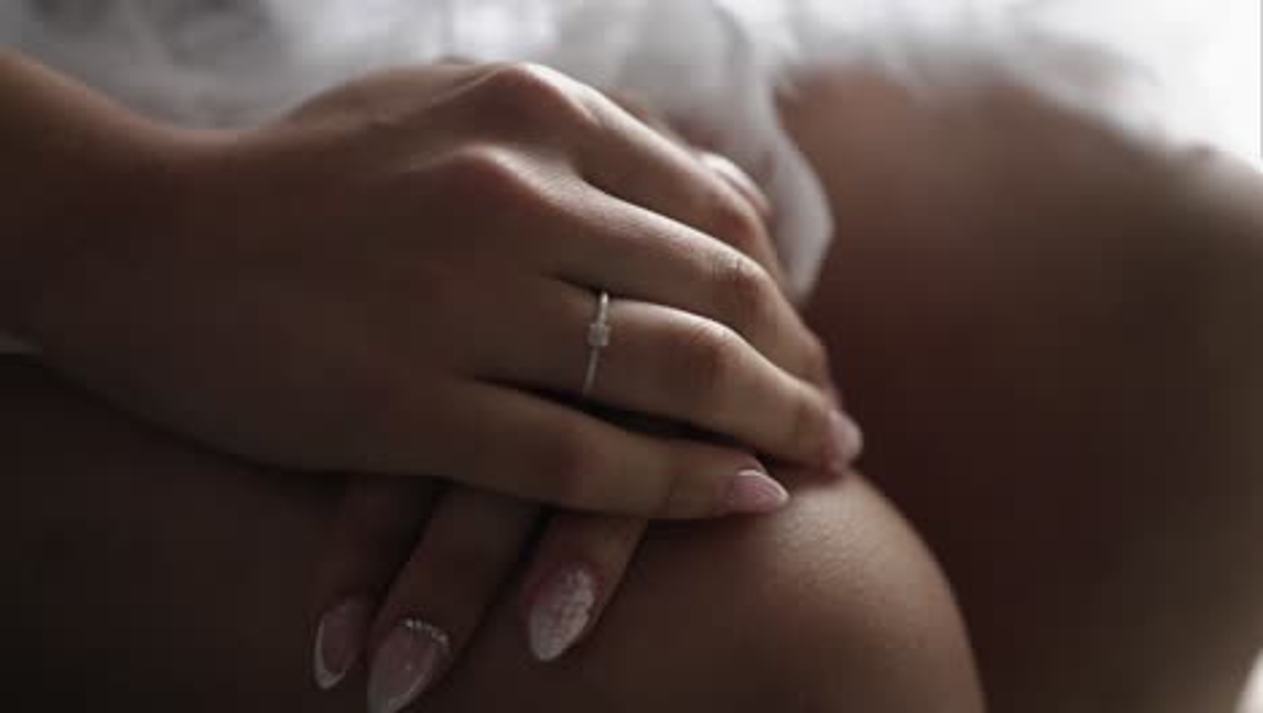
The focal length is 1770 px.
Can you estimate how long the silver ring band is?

1.8 centimeters

